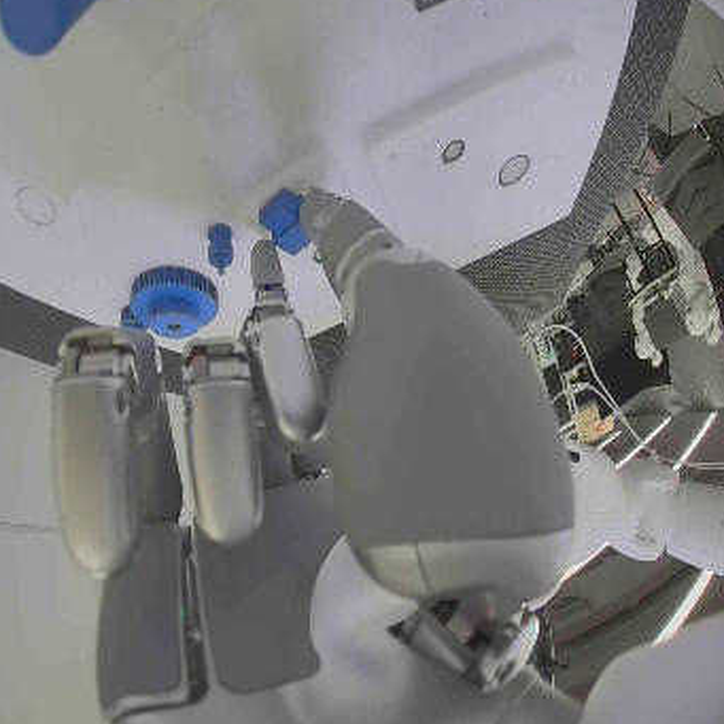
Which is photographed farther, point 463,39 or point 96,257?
point 96,257

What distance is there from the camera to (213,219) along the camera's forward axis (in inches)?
5.20

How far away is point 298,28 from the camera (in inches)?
2.71

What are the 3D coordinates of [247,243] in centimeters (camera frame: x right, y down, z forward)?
(-6.8, -5.6, 15.4)

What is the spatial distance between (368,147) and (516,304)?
392mm

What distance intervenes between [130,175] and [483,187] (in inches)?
7.69

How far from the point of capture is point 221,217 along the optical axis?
0.133 metres

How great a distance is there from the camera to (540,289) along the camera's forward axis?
400 mm

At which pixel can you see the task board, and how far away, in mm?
(264,35), 67 mm

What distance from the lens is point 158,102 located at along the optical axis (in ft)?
0.234

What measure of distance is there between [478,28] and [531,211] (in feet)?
0.490

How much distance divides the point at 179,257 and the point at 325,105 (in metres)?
0.115

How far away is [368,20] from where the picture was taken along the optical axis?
0.072m

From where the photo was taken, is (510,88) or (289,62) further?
(510,88)

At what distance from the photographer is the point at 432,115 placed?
0.107 meters

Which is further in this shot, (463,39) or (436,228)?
(436,228)

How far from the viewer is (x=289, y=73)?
82 mm

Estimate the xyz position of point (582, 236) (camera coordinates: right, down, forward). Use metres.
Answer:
(0.279, -0.113, 0.283)
